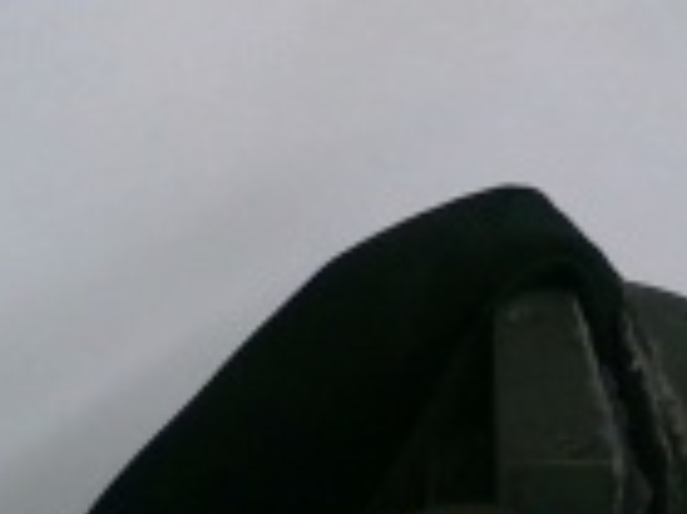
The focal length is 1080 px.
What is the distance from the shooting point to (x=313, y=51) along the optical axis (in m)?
0.292

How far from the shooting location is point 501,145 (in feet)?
0.927

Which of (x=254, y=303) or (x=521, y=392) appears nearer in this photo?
(x=521, y=392)

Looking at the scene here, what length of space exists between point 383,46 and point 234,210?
0.072 meters

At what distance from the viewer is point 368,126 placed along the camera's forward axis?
280mm

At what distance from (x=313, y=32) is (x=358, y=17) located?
15 mm

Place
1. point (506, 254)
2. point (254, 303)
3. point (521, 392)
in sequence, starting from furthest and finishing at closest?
point (254, 303), point (506, 254), point (521, 392)

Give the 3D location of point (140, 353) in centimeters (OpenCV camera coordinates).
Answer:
(-4.1, 2.0, 23.0)

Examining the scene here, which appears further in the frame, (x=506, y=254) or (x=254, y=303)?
(x=254, y=303)

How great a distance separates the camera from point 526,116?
29.1 centimetres

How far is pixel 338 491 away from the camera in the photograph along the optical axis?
126 millimetres

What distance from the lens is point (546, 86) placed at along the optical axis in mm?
299

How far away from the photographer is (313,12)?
0.302 metres

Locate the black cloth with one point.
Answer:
[274, 457]

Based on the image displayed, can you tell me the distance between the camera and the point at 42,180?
0.254 meters

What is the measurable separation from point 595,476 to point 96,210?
0.619 feet

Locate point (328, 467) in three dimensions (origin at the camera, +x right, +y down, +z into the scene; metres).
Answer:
(-0.001, 0.025, 0.127)

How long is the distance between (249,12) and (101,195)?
0.074 metres
